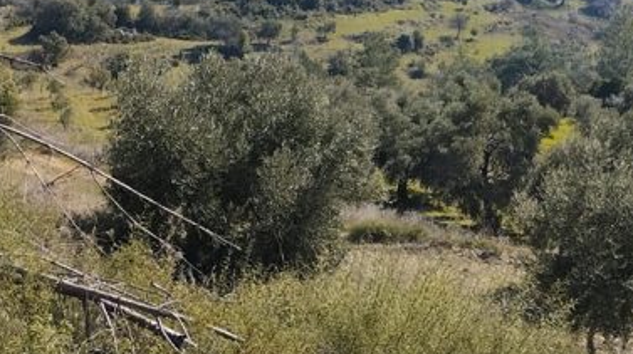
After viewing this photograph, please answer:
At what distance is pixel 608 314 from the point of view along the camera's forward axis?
1312cm

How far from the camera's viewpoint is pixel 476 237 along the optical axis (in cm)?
2453

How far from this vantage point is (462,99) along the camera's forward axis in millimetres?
40483

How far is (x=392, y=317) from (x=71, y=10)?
66143 millimetres

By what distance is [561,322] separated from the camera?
8.62 meters

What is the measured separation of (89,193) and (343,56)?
188ft

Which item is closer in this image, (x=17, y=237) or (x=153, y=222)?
(x=17, y=237)

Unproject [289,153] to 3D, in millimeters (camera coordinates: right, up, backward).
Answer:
(-449, 401, -13085)

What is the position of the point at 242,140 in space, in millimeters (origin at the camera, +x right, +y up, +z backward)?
(-1239, 628, -13204)

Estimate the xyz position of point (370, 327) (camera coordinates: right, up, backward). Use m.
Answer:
(0.39, -1.11, -6.05)

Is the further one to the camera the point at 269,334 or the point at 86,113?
the point at 86,113

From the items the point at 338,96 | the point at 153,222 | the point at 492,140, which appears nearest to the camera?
the point at 153,222

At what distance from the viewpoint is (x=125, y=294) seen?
511cm

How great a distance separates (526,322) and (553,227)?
5887 millimetres

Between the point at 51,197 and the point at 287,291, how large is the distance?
7.13 feet

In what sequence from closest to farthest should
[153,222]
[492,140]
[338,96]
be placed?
1. [153,222]
2. [338,96]
3. [492,140]

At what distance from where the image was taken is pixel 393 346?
5.91 metres

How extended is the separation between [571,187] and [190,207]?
259 inches

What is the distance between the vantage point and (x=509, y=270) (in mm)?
18446

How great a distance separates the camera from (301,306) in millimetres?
6233

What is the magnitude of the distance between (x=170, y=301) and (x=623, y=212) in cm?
995

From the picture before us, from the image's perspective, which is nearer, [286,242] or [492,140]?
[286,242]

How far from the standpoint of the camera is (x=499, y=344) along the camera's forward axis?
20.5ft
